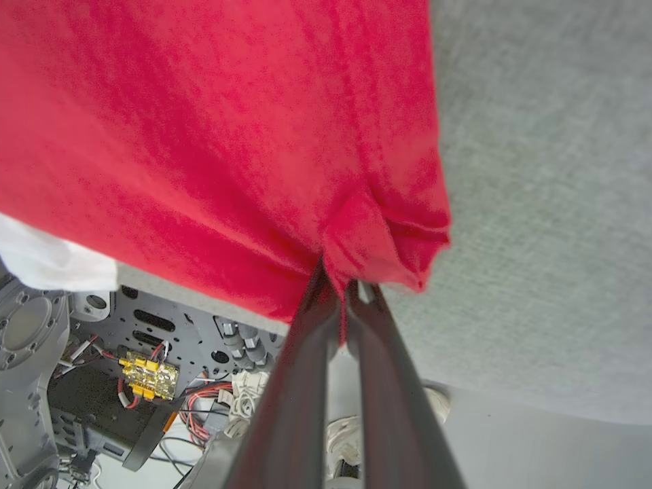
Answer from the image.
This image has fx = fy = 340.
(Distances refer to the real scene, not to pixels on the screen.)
[request] How much distance lies between the point at (608, 88) and the point at (360, 105), point to point?
[reply] 54 millimetres
[request] Tell me which of the point at (591, 301) and the point at (113, 40) sits nearer to the lens.
[reply] the point at (113, 40)
[request] How far back from the lens is the point at (10, 296)?
[reply] 355 millimetres
[request] Is it more than 50 millimetres from the camera to the point at (608, 88)? True or false?
[reply] true
[request] Estimate the camera's range to the point at (576, 130).
[reply] 75 millimetres
[request] Work out how far the point at (113, 40) is from the point at (10, 296).
[reply] 414 millimetres
